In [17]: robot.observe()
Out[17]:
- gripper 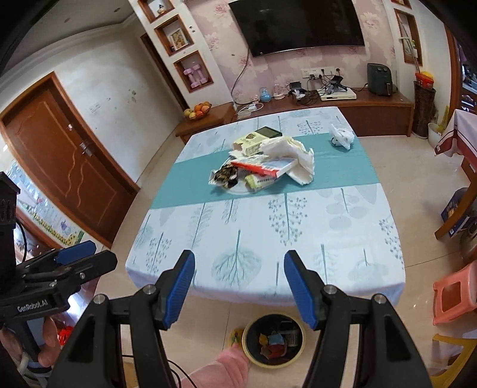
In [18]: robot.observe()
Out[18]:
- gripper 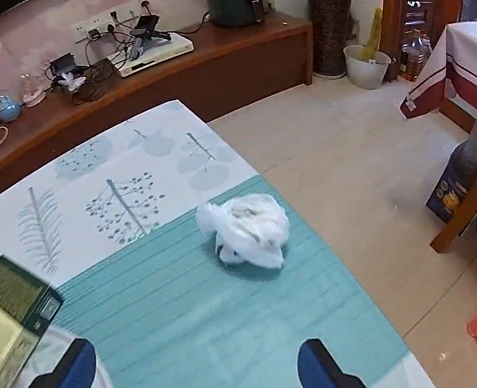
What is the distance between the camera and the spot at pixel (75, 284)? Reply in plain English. The scene depth at the spot at pixel (75, 284) is 27.1 cm.
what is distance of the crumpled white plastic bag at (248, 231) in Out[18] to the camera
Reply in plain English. In camera coordinates, the crumpled white plastic bag at (248, 231) in Out[18] has a depth of 24.7 cm.
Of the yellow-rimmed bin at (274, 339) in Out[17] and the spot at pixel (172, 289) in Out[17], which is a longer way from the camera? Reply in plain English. Of the yellow-rimmed bin at (274, 339) in Out[17] and the spot at pixel (172, 289) in Out[17], the one sitting further away is the yellow-rimmed bin at (274, 339) in Out[17].
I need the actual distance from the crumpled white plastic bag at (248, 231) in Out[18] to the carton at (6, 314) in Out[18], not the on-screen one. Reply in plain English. The Euclidean distance from the crumpled white plastic bag at (248, 231) in Out[18] to the carton at (6, 314) in Out[18] measures 22.7 cm.
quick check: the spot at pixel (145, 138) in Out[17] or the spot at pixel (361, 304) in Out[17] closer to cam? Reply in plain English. Of the spot at pixel (145, 138) in Out[17] and the spot at pixel (361, 304) in Out[17], nearest the camera position is the spot at pixel (361, 304) in Out[17].
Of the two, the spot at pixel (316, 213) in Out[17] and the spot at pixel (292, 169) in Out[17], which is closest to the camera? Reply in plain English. Depth-wise, of the spot at pixel (316, 213) in Out[17] and the spot at pixel (292, 169) in Out[17], the nearer is the spot at pixel (316, 213) in Out[17].
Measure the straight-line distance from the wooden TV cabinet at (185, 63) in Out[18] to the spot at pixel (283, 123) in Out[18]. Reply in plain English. As the crow flies, the wooden TV cabinet at (185, 63) in Out[18] to the spot at pixel (283, 123) in Out[18] is 51.4 cm.
